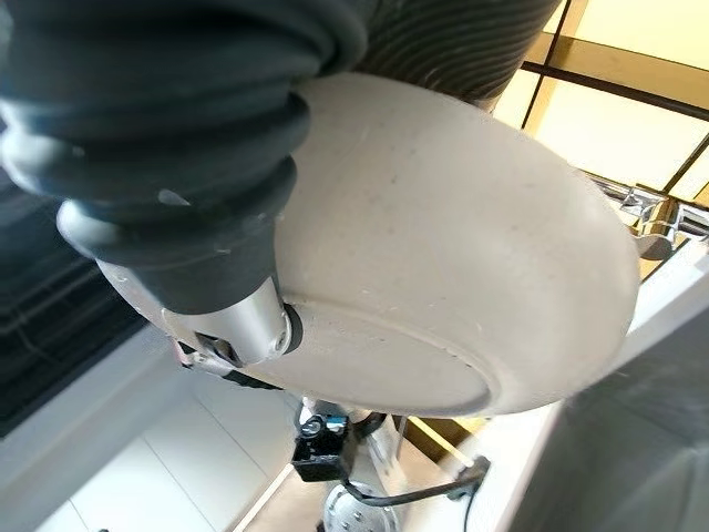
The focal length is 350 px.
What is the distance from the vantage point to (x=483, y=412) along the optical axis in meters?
0.17

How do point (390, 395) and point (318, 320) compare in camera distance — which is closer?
point (318, 320)

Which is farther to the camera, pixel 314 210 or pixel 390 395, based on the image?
pixel 390 395

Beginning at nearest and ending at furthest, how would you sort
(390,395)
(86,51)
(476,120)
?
(86,51), (476,120), (390,395)

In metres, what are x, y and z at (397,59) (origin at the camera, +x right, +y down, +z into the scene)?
(0.014, -0.051, 0.081)

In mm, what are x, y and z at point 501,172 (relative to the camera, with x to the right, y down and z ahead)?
(44, -30, 95)

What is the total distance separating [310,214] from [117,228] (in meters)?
0.05

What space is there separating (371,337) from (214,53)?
0.359ft

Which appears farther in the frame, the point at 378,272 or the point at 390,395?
the point at 390,395

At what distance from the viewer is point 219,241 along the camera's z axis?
0.220ft

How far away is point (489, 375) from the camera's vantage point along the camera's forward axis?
13.2 cm

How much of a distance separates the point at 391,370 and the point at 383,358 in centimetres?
1.5

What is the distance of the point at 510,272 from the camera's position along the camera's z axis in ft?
0.33

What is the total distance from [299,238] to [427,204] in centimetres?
3.8

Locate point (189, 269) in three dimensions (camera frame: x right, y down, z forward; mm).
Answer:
(-33, -3, 78)

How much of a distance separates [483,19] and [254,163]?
0.06m

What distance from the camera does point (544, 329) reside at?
0.11 metres

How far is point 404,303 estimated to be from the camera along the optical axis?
0.355 ft

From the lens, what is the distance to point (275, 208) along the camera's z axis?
7.0 cm

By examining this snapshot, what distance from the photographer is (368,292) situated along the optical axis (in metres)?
0.11

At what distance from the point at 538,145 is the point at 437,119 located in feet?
0.10

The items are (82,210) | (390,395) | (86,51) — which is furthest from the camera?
(390,395)

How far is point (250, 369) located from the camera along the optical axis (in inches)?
8.53
